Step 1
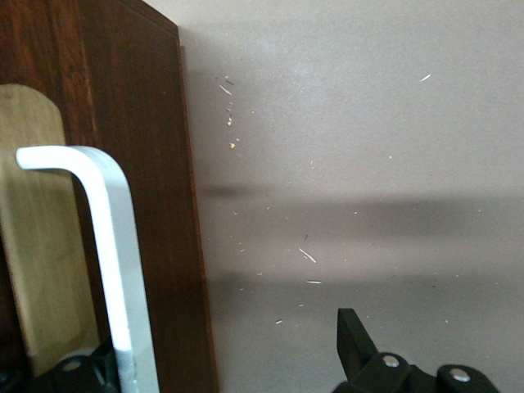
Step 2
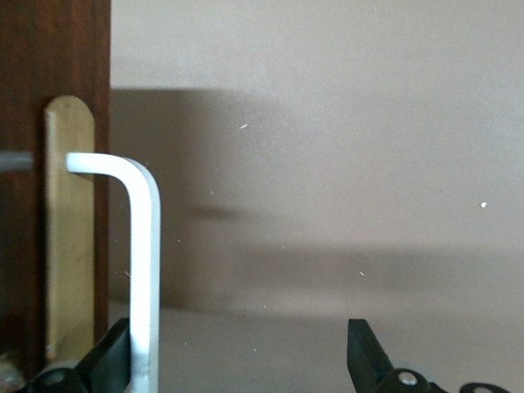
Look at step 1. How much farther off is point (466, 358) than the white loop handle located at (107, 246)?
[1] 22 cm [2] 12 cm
[2] 12 cm
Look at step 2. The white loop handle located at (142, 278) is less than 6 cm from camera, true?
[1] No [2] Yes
[1] No
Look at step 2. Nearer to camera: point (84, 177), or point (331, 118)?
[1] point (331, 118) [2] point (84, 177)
[2] point (84, 177)
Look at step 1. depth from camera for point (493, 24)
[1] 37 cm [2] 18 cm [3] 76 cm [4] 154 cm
[2] 18 cm
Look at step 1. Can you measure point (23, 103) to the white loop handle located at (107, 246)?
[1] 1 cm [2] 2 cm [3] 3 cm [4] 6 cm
[4] 6 cm
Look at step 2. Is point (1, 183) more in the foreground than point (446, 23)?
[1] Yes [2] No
[1] Yes
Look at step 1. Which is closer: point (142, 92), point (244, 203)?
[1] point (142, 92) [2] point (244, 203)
[1] point (142, 92)
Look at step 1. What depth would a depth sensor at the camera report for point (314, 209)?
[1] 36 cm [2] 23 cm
[2] 23 cm
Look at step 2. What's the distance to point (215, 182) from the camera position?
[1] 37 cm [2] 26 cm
[2] 26 cm
